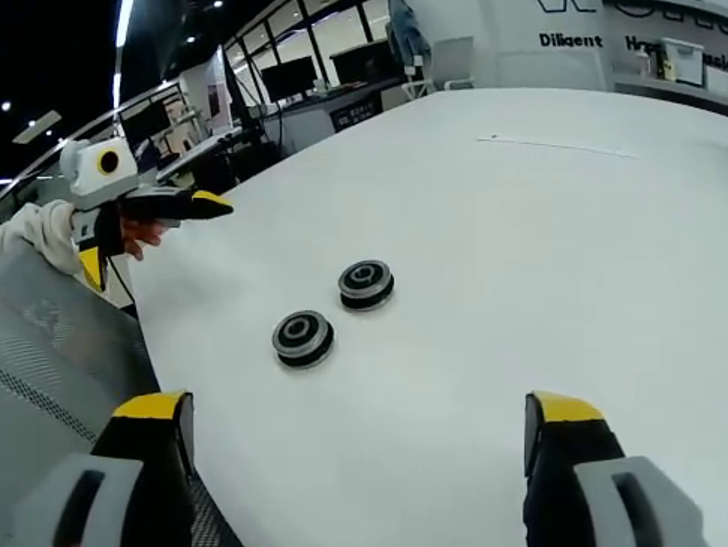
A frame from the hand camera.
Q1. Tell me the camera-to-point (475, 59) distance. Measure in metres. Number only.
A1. 1.915

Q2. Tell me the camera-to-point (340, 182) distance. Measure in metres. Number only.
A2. 0.487

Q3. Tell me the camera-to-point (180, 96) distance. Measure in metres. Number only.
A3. 3.695

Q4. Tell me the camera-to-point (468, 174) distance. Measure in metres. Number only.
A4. 0.385

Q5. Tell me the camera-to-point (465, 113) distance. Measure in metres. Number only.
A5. 0.673

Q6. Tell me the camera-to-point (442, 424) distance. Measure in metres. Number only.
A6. 0.154

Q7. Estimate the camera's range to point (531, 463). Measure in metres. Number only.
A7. 0.072

